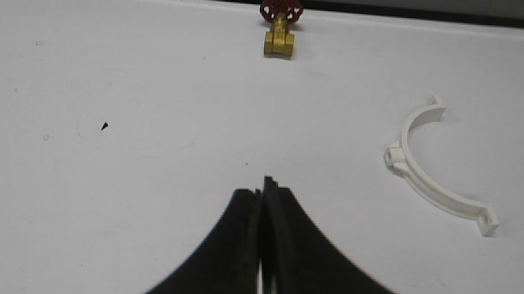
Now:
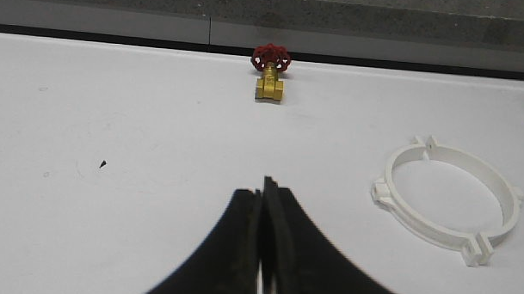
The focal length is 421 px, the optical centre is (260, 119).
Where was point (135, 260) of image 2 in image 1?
[140, 228]
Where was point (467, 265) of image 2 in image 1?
[483, 234]
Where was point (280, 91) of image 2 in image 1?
[290, 45]
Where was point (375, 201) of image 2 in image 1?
[389, 167]
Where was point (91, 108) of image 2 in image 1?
[90, 64]
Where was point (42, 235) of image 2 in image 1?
[45, 203]
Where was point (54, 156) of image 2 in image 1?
[54, 117]
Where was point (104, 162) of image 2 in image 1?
[106, 124]
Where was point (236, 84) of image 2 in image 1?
[243, 36]
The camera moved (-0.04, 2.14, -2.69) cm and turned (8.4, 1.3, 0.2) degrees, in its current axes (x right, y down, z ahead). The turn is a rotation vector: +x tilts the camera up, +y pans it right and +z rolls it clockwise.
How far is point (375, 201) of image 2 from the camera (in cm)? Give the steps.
In image 1: (389, 167)
Lens distortion: small
Without the rotation = (389, 167) rotated by (-8.4, -1.3, -0.2) degrees = (382, 230)
Shift in y = 230 − 201 = 29 px
Pixels from centre = 230 − 119 = 111 px
Depth = (focal length × move down − pixels from centre × move ahead) ÷ shift = (421 × 2.14 − 111 × (-2.69)) ÷ 29 = (900.94 − (-298.59)) ÷ 29 = 1199.53 ÷ 29 = 41.4 cm
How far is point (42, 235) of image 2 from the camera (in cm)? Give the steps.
In image 1: (45, 203)
Lens distortion: small
Without the rotation = (45, 203) rotated by (-8.4, -1.3, -0.2) degrees = (24, 272)
Shift in y = 272 − 235 = 37 px
Pixels from centre = 272 − 119 = 153 px
Depth = (focal length × move down − pixels from centre × move ahead) ÷ shift = (421 × 2.14 − 153 × (-2.69)) ÷ 37 = (900.94 − (-411.57)) ÷ 37 = 1312.51 ÷ 37 = 35.5 cm
